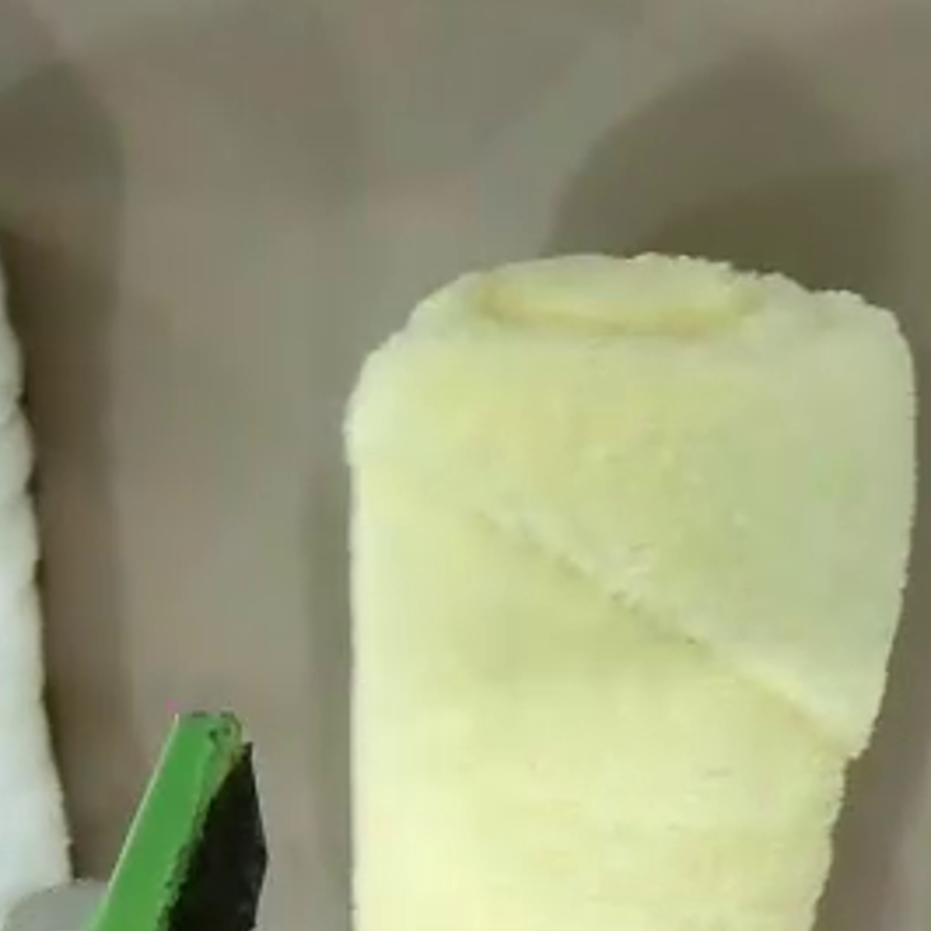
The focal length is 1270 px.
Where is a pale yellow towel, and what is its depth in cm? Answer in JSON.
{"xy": [624, 607], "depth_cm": 15.4}
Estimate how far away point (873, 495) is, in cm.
16.4
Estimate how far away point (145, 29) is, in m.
0.222
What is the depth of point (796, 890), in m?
0.178
